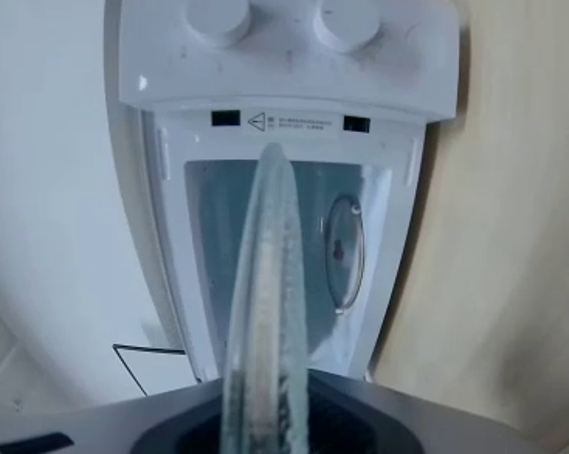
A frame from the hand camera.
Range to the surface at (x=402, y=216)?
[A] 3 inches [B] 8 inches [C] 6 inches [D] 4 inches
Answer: [B] 8 inches
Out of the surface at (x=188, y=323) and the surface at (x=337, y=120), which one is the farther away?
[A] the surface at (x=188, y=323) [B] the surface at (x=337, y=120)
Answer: [A] the surface at (x=188, y=323)
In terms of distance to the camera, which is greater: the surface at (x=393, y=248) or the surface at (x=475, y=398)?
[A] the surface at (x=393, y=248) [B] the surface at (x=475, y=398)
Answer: [A] the surface at (x=393, y=248)
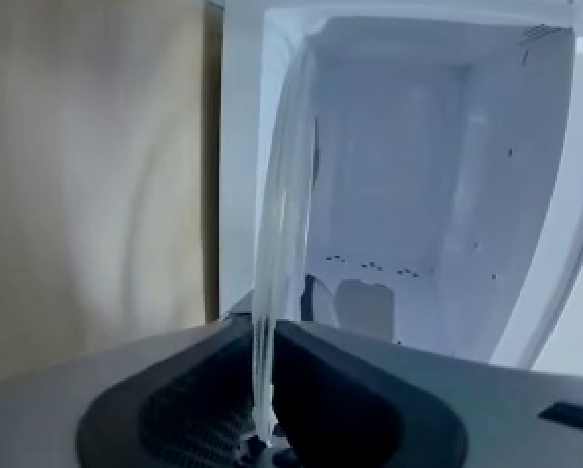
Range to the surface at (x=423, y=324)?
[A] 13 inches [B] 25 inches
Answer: [A] 13 inches
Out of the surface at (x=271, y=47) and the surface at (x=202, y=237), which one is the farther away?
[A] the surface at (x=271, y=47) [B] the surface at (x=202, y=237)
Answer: [B] the surface at (x=202, y=237)
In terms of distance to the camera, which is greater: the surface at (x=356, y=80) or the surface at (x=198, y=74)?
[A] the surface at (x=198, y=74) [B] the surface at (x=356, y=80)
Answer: [B] the surface at (x=356, y=80)
